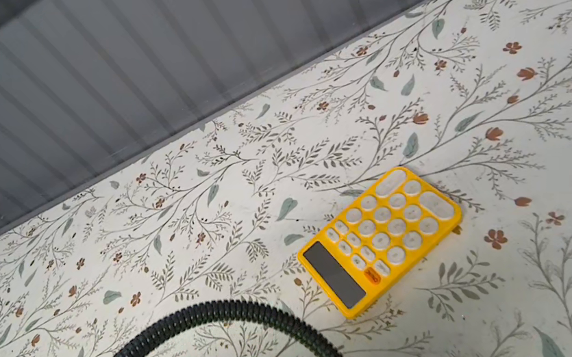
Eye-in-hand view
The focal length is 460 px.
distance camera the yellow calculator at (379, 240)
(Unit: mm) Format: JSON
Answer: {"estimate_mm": 455}
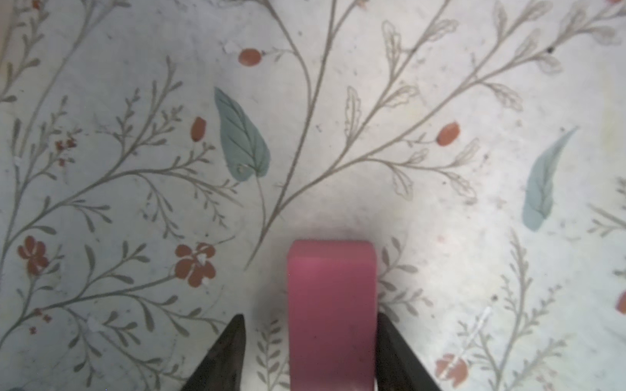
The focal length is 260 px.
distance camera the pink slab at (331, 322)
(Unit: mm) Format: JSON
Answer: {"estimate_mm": 86}
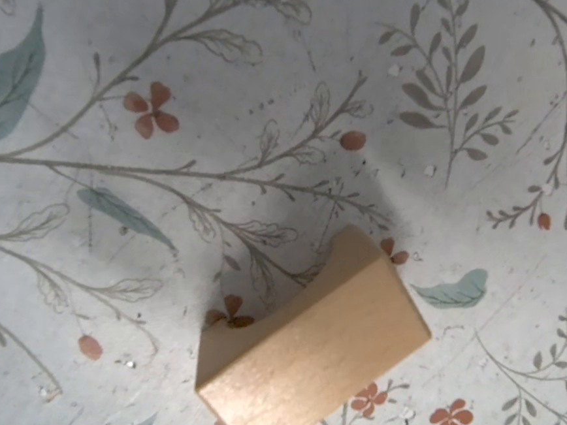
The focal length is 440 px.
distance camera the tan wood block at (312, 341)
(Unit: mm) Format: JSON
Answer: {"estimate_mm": 114}
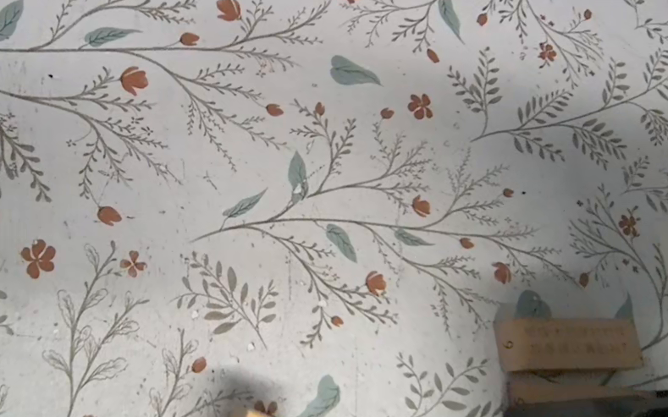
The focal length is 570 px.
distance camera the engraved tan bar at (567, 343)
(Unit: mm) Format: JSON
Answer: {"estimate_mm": 336}
